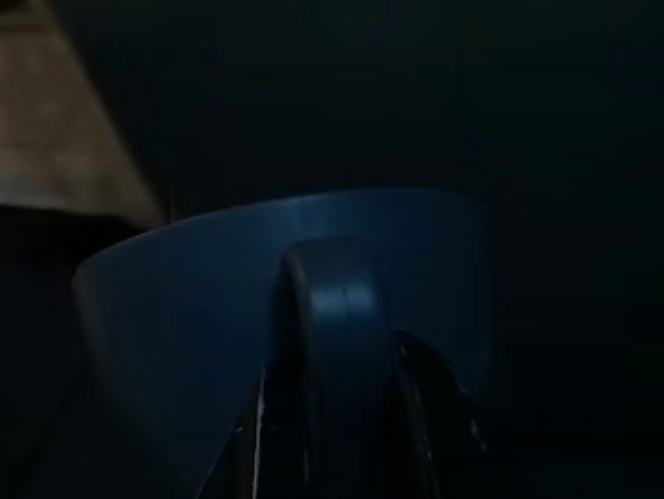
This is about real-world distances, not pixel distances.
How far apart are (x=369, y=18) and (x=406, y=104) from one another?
6.7 centimetres

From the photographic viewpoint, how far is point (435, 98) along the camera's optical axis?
0.47 m

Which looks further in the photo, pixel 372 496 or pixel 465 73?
pixel 465 73

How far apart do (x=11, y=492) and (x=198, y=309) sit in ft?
2.90

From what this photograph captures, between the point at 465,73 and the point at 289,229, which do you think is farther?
the point at 465,73

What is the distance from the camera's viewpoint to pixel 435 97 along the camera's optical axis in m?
0.47

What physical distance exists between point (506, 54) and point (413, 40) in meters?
0.06

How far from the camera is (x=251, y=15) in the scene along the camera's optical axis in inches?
17.91

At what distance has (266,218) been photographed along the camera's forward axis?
114mm

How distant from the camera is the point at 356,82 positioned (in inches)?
18.69

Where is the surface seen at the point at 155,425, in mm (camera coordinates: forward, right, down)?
(122, -30, 30)

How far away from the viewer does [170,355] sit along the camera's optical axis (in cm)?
11.8

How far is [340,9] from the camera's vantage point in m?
0.44

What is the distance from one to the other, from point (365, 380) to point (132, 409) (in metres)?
0.05

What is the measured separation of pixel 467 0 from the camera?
1.359ft

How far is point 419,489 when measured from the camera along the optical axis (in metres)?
0.08

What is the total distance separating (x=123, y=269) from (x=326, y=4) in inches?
13.81

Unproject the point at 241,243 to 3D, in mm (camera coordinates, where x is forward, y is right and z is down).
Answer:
(114, -15, -1)

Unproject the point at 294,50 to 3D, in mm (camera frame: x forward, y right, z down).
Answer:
(468, -25, -131)
